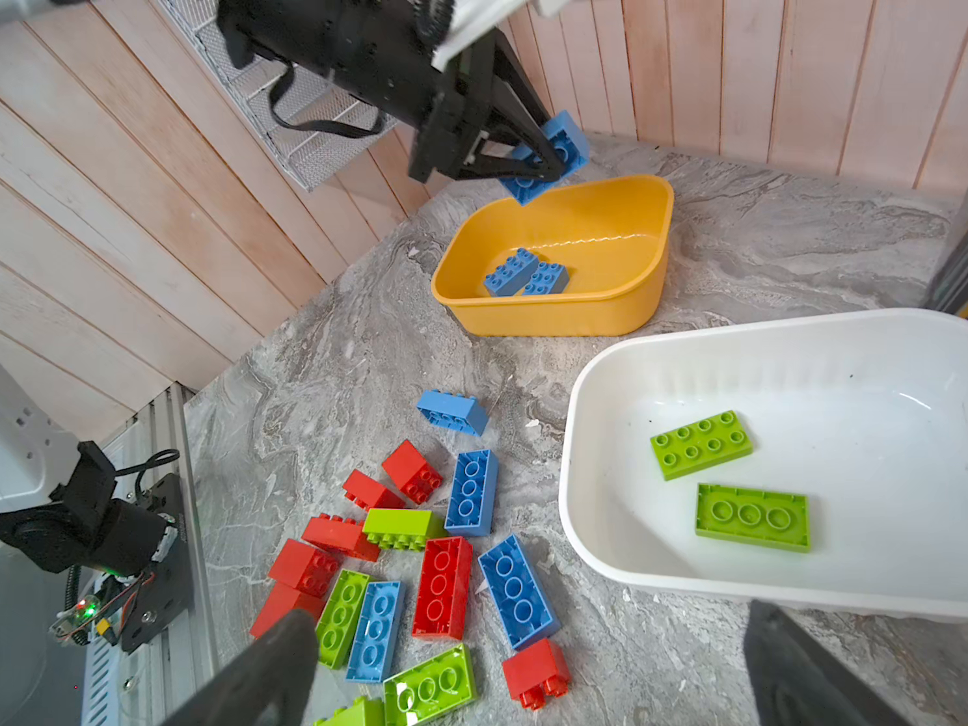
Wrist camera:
Q1. If the picture stays fixed, which way must the frame move to put the white container at (898,416) in the centre, right or left?
A1. right

Q2. If the camera wanted to lean toward the white container at (898,416), which way would it lean, right or left?
A2. right

